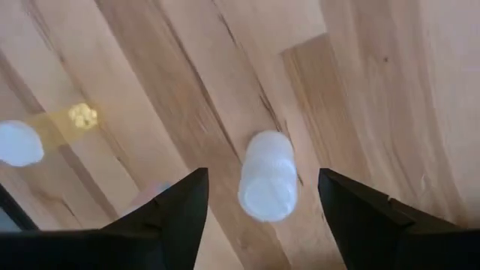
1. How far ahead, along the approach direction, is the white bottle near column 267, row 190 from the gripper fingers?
around 1.2 cm
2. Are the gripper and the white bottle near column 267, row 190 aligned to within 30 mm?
yep
